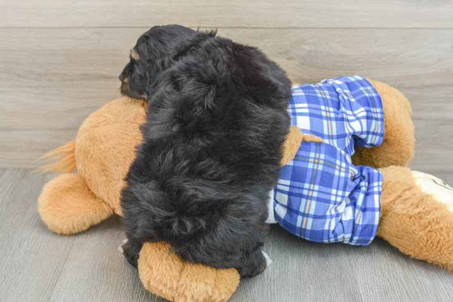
**Question:** From this photo, how wide is the black puppy at x=203, y=146?
**Answer:** 0.127 metres.

**Question:** What depth does the camera see the blue plaid shorts at x=329, y=164 at?
**Answer:** 0.572 metres.

**Question:** What distance separates the black puppy at x=203, y=146 from the camera?
**Answer:** 0.501 metres.

